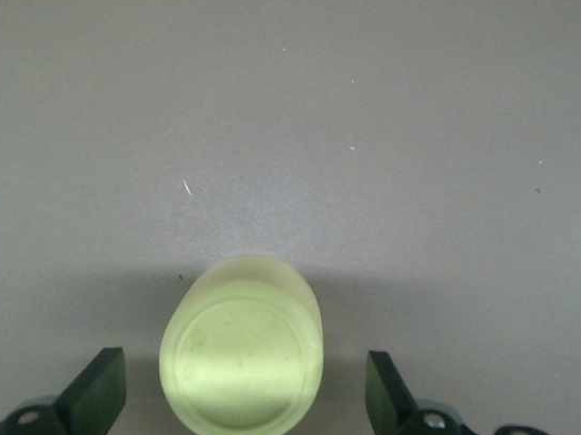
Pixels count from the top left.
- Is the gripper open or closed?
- Open
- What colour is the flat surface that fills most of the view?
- The surface is grey.
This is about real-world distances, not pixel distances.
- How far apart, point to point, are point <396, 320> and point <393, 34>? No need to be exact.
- Approx. 7 inches.
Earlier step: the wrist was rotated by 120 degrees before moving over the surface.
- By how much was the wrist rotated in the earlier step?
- The wrist was rotated by 120 degrees.
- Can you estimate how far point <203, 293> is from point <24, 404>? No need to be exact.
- Approx. 5 inches.
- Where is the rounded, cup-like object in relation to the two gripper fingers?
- It is between the two gripper fingers.
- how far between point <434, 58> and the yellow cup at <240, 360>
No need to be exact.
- Approx. 8 inches.
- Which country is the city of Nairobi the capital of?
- Nairobi is the capital of Kenya.
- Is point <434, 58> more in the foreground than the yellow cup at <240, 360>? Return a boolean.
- False
